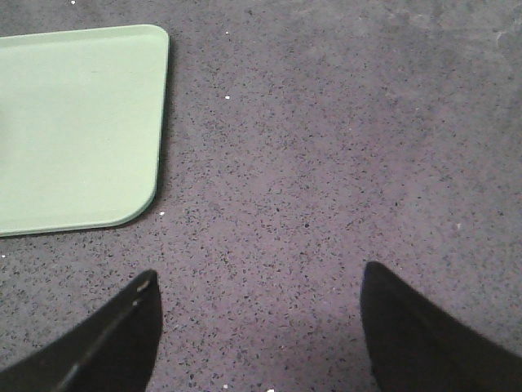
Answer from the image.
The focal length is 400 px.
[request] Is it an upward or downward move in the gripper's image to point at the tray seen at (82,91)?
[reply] Up
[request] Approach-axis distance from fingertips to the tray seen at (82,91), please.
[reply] 12.9 inches
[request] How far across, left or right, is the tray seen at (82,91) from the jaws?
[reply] Left by 7.4 inches
